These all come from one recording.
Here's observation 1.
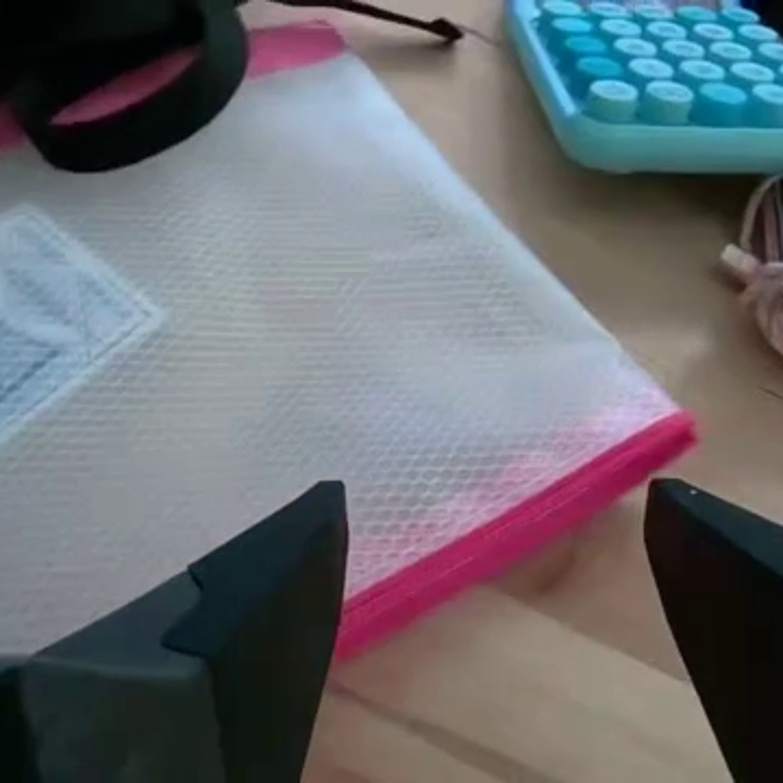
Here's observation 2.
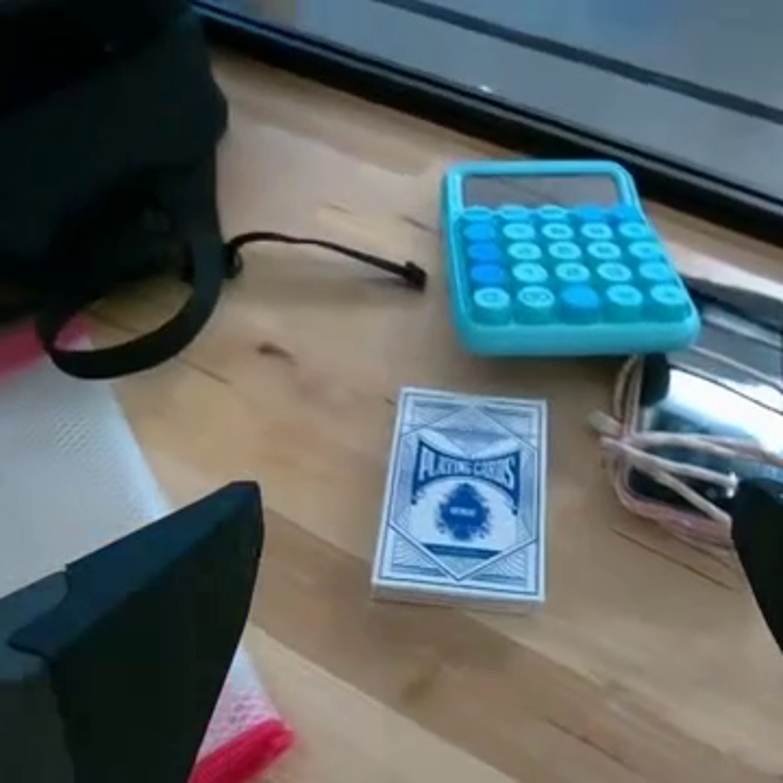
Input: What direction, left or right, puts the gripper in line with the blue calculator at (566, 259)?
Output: Right.
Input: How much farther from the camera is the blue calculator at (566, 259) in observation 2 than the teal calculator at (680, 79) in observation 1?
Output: 7.8 cm.
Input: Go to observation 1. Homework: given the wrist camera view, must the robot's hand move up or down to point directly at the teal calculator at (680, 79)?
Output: Up.
